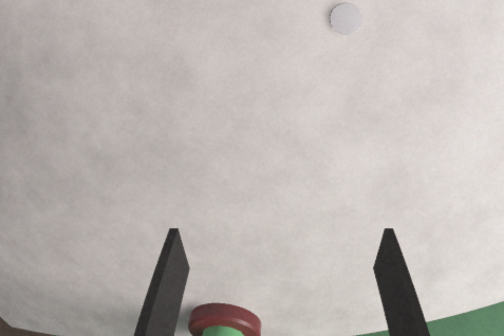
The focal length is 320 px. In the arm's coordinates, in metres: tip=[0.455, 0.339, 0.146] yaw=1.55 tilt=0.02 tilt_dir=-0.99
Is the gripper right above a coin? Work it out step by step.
Coin: at (346, 18)
Spot straight below the gripper: (284, 121)
Error right in the picture: about 0.037 m
Error up in the picture: about 0.071 m
Picture right, in the arm's axes = (cos(yaw), sin(yaw)) = (cos(1.55), sin(1.55)) = (0.021, 1.000)
Picture up, in the arm's axes = (-sin(yaw), cos(yaw)) = (-1.000, 0.021)
Move = error right * picture right + error up * picture up = 0.037 * (0.021, 1.000) + 0.071 * (-1.000, 0.021) = (-0.070, 0.038) m
New position = tip + move = (0.455, 0.339) + (-0.070, 0.038) = (0.385, 0.377) m
Length of the move = sqrt((-0.070)^2 + 0.038^2) = 0.080 m
Lined up (within 0.02 m)? 0.080 >= 0.02, so no
